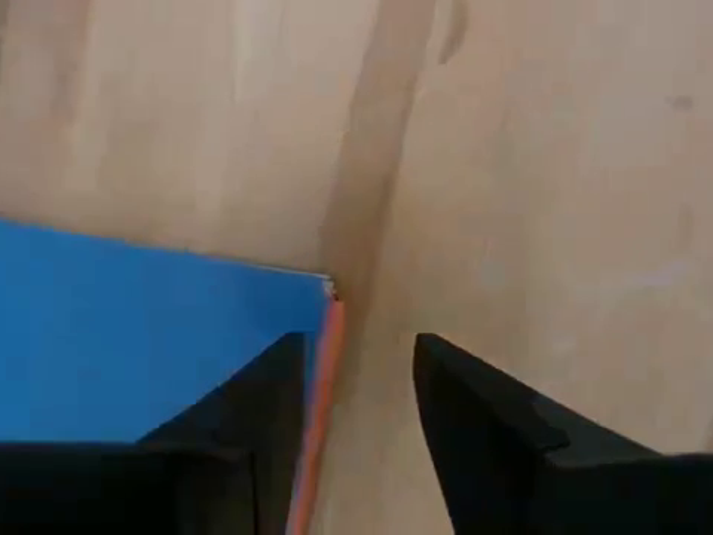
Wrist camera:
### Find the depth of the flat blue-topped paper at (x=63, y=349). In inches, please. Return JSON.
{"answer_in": 4.9}

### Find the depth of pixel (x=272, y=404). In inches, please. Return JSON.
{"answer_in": 2.8}

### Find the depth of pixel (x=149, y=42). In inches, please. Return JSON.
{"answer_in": 4.9}

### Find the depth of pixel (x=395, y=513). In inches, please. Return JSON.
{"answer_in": 5.2}

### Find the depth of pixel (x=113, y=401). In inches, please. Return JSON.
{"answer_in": 4.9}

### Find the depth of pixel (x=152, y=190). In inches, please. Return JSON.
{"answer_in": 5.0}

